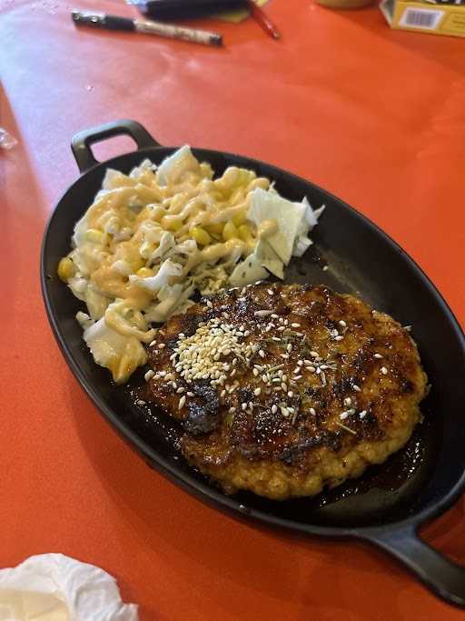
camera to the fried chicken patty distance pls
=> 36 cm
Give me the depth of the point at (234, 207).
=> 44 cm
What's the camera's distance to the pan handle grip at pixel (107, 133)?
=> 46 cm
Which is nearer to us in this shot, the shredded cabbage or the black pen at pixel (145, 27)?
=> The shredded cabbage
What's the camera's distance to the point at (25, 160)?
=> 52 cm
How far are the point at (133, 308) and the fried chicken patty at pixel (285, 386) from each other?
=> 9 cm
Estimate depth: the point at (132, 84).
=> 58 cm
